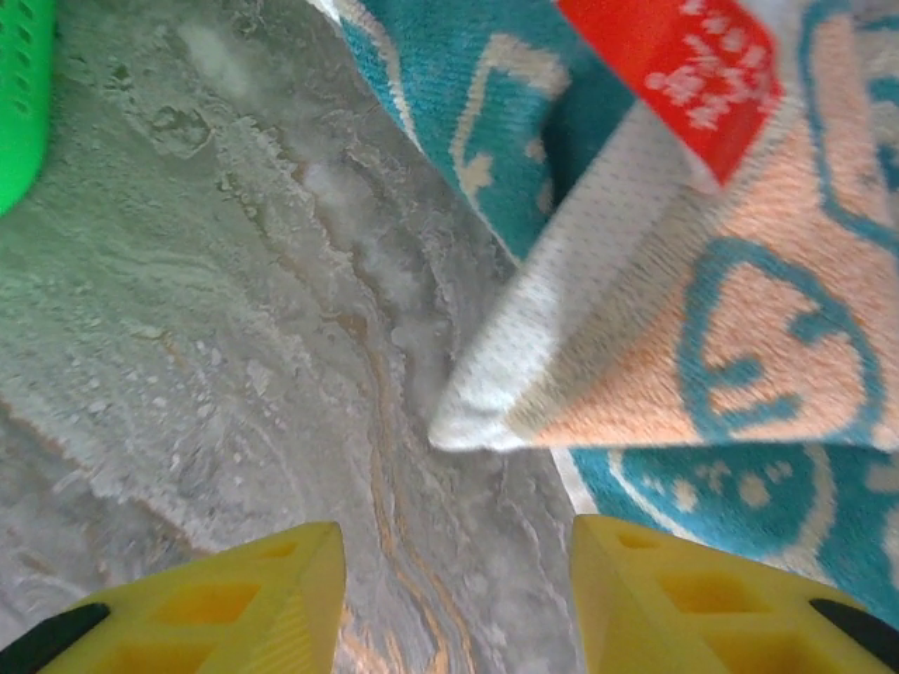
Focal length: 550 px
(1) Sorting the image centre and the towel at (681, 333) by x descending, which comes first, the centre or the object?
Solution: the object
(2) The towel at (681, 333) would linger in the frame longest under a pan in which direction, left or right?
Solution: right
